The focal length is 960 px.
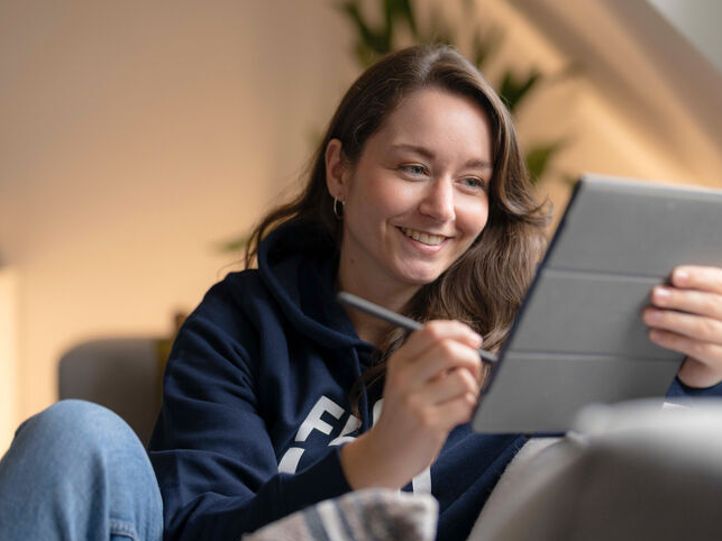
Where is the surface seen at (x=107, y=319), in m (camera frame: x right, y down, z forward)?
(-0.71, 0.14, 2.74)

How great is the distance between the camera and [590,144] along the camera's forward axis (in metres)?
2.74

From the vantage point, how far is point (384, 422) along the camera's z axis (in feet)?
2.82

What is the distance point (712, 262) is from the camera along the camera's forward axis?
2.70ft

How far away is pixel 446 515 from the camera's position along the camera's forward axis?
1154 millimetres

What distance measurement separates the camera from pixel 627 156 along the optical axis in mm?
2727

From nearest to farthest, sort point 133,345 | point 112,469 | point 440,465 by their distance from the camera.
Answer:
point 112,469 → point 440,465 → point 133,345

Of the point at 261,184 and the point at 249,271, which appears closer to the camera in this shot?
the point at 249,271

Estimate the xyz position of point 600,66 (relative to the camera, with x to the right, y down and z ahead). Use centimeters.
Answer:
(62, -53, 243)

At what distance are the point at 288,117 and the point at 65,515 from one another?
197 cm

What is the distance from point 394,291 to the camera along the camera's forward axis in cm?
133

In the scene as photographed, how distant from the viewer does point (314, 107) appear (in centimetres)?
271

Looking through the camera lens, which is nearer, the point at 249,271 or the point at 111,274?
the point at 249,271

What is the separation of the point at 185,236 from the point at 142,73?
47 cm

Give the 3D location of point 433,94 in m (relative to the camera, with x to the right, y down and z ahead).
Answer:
(0.10, -0.23, 1.26)

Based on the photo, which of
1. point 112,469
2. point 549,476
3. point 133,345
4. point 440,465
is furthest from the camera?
point 133,345

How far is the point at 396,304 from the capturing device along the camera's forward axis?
1351mm

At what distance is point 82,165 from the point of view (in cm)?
270

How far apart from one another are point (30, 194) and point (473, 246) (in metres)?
1.73

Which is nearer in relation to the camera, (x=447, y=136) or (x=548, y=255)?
(x=548, y=255)

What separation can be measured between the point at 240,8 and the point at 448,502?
1.87 meters

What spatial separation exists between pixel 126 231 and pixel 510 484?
1.93m

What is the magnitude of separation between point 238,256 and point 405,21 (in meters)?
0.80
